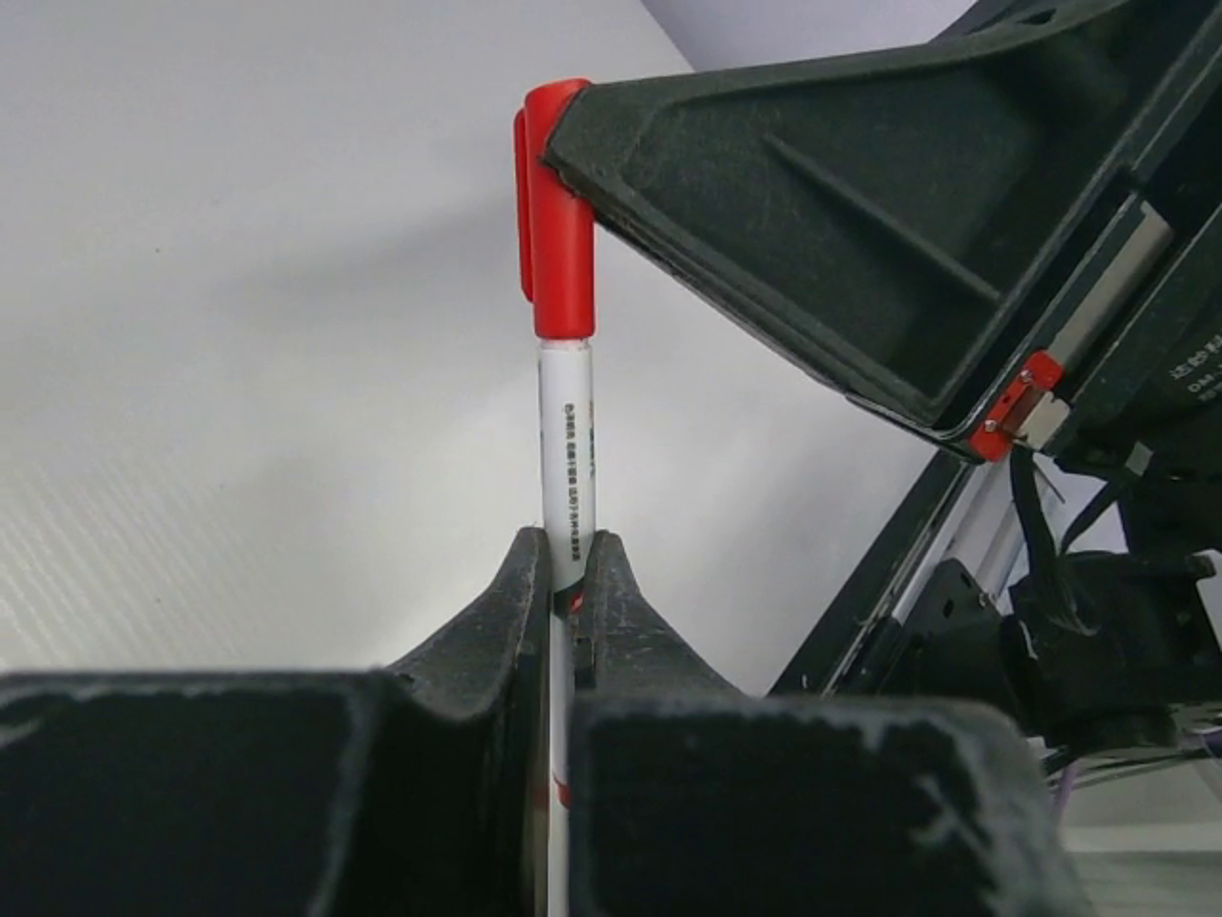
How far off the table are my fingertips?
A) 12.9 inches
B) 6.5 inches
B
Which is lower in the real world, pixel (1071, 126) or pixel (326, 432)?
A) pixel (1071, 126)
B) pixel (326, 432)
B
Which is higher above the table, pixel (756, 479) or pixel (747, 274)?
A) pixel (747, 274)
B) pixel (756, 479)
A
